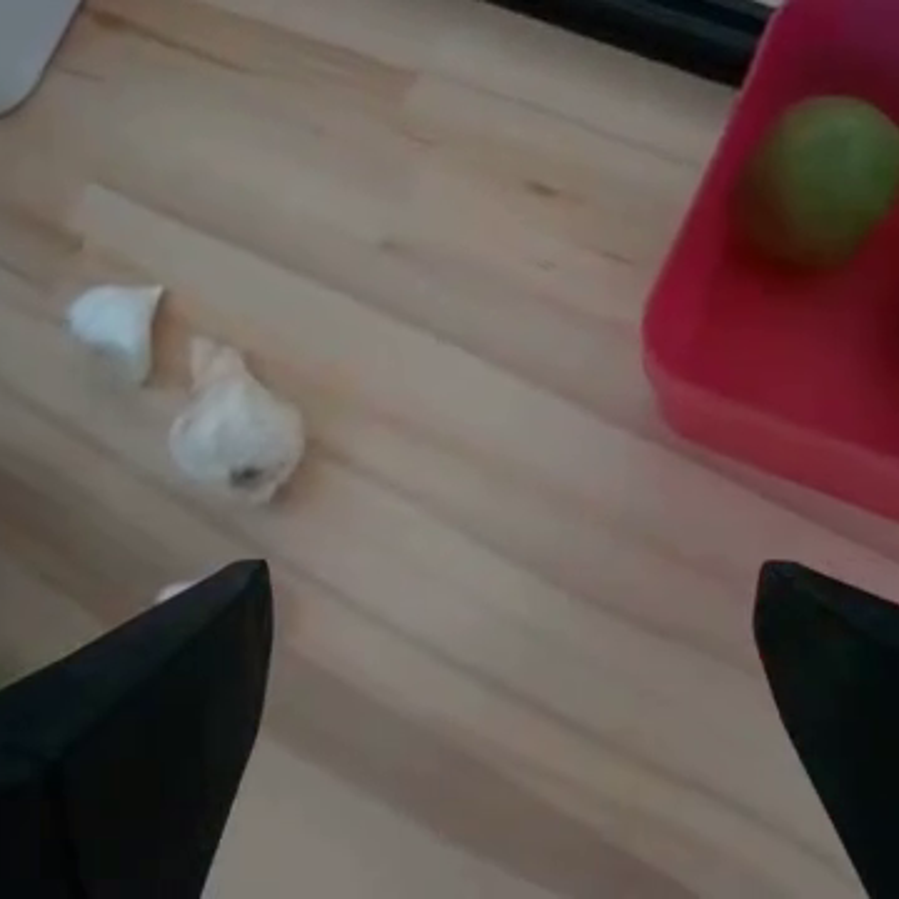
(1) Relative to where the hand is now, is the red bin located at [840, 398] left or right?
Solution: Compared with the jaws, the red bin located at [840, 398] is off to the right.
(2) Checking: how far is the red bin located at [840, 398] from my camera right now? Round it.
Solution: The camera sees the red bin located at [840, 398] at a depth of 26 centimeters.
